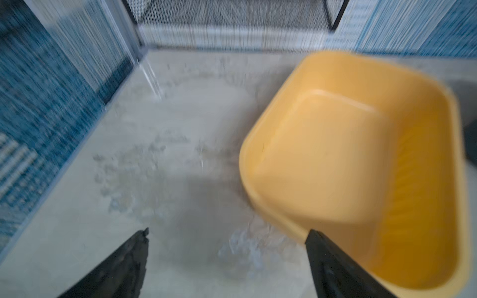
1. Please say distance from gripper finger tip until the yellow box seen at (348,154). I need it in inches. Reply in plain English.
About 7.7 inches from the yellow box seen at (348,154).
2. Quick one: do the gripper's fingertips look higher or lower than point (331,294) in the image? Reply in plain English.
The gripper's fingertips are higher in the image.
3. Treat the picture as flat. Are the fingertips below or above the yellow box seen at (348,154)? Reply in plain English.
In the picture, the fingertips are below the yellow box seen at (348,154).
